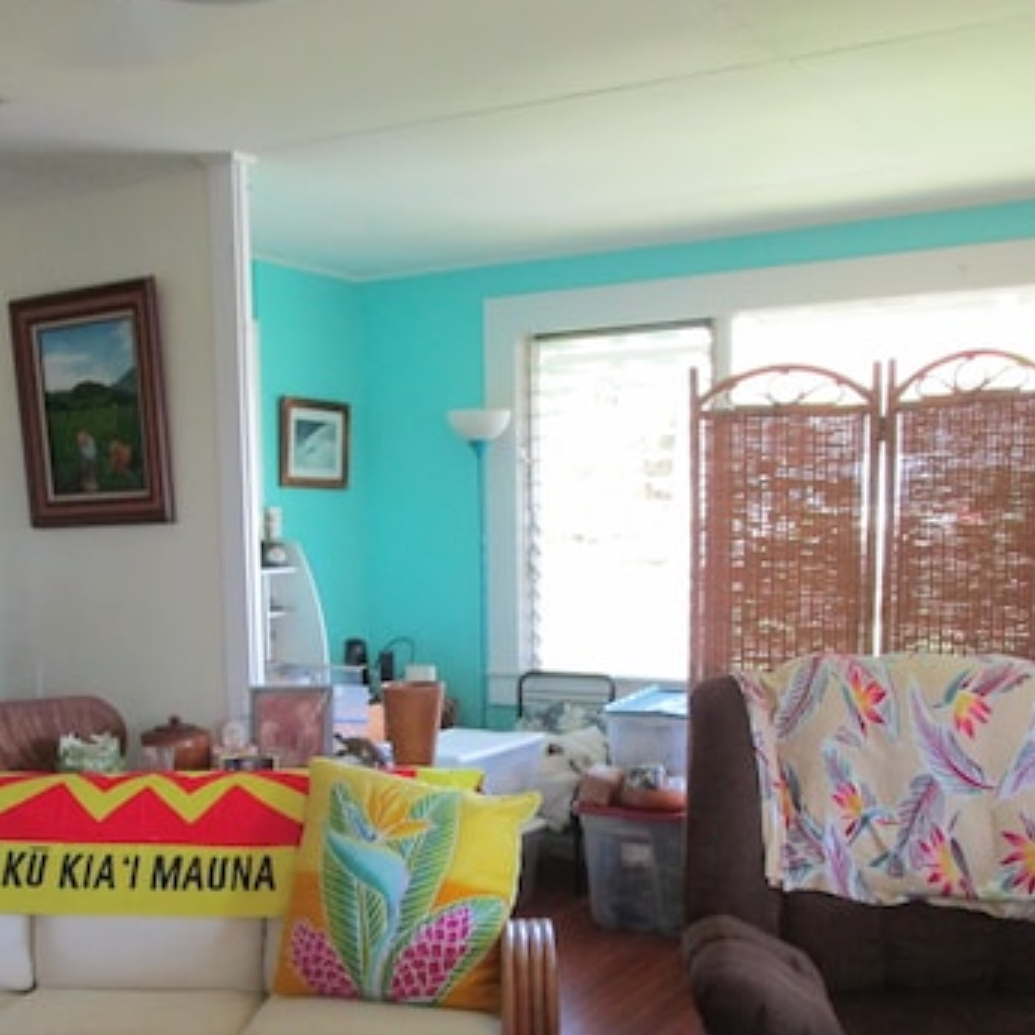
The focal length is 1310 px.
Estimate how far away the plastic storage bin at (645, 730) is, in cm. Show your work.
Edge pixels: (671, 684), (672, 776)
True span ≈ 31.5 cm
Span in the image = √((672 − 671)² + (776 − 684)²) = 92 px
Distance from the camera = focal length × true span / span in the image = 1310 × 31.5 / 92 = 448.5 cm
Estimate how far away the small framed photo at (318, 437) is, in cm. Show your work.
Edge pixels: (314, 398), (314, 488)
True span ≈ 37.3 cm
Span in the image = 488 − 398 = 90 px
Distance from the camera = focal length × true span / span in the image = 1310 × 37.3 / 90 = 542.9 cm
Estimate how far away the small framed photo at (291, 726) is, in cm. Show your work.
Edge pixels: (249, 726), (333, 726)
True span ≈ 23.1 cm
Span in the image = 333 − 249 = 84 px
Distance from the camera = focal length × true span / span in the image = 1310 × 23.1 / 84 = 360.3 cm
